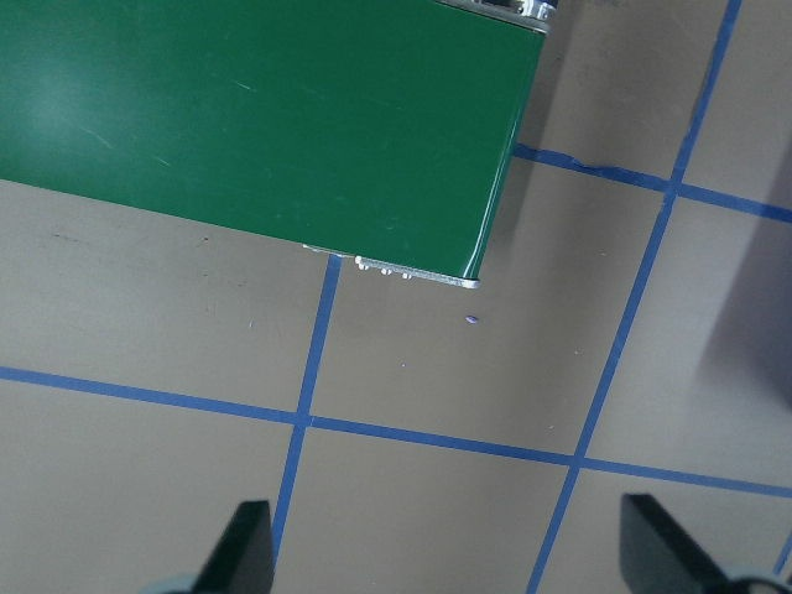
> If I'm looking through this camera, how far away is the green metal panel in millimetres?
around 331 mm
